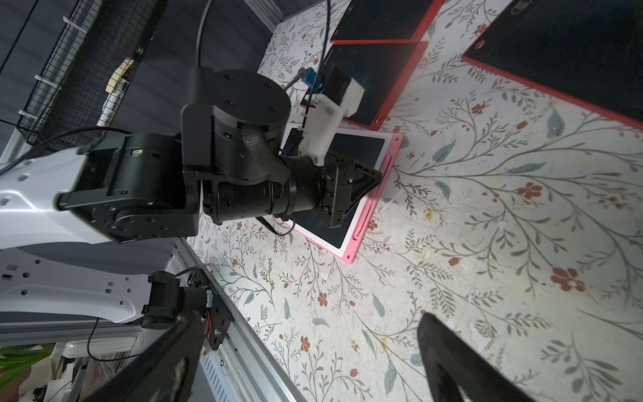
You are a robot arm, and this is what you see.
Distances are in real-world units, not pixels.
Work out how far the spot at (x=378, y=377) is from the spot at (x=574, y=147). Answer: 287mm
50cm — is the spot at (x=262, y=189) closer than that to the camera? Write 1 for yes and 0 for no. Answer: 1
